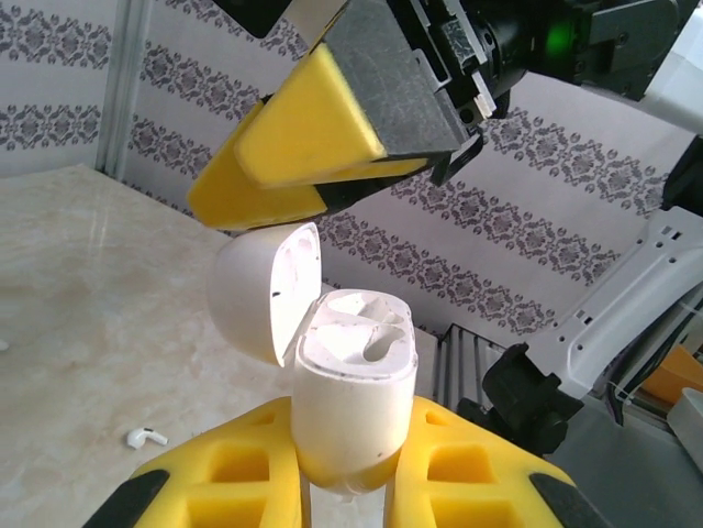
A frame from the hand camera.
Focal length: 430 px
Looking at this photo, what's the depth of the white charging case seen at (352, 396) (millimetres)?
63 mm

Can you tell me which is farther away, the spot at (453, 463) or the spot at (442, 197)?
the spot at (442, 197)

Quick one: depth of the case lid seen at (263, 288) (millimetres)?
78 mm

If you stretched a string from the white charging case seen at (352, 396) straight to the case lid seen at (263, 288), how long would it be (millimetres)?
26 mm

Depth check: which is nearer the camera, the spot at (201, 332) or the spot at (410, 220)?
the spot at (201, 332)

Could you estimate how far the spot at (452, 195) is from the camera (millimetres)?
718 mm

Give me the depth of the spot at (171, 145). Use millimetres.
812 mm

Looking at this photo, what's the depth of the spot at (648, 334) (millimetres)?
708 mm

